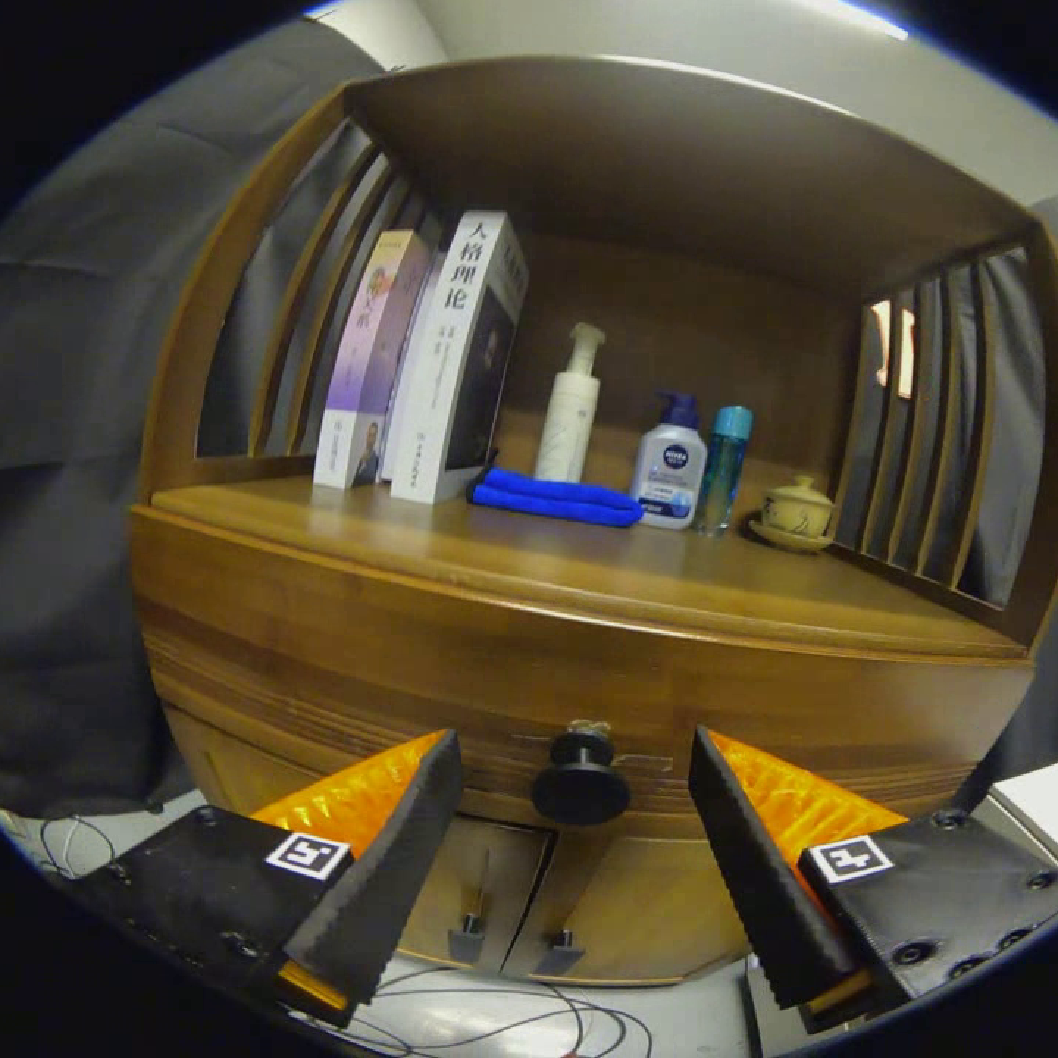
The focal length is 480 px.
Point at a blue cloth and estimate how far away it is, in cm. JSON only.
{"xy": [510, 490], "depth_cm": 36.3}
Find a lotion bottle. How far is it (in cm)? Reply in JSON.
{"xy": [575, 387], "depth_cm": 41.2}
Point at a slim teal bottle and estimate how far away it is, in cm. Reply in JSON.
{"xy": [732, 428], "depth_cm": 42.7}
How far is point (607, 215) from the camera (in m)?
0.397
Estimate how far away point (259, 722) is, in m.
0.190
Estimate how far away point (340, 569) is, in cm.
18.1
